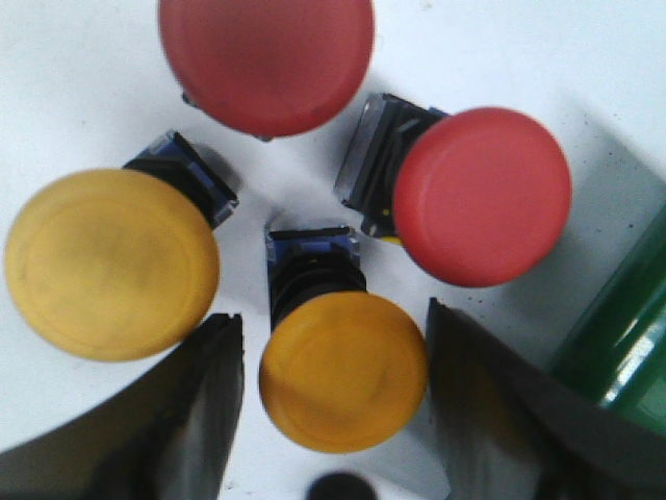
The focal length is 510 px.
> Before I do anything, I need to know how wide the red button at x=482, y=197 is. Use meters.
About 0.04 meters across.
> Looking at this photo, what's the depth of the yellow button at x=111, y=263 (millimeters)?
Roughly 95 millimeters from the viewpoint.
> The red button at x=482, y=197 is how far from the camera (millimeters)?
It's 104 millimeters away.
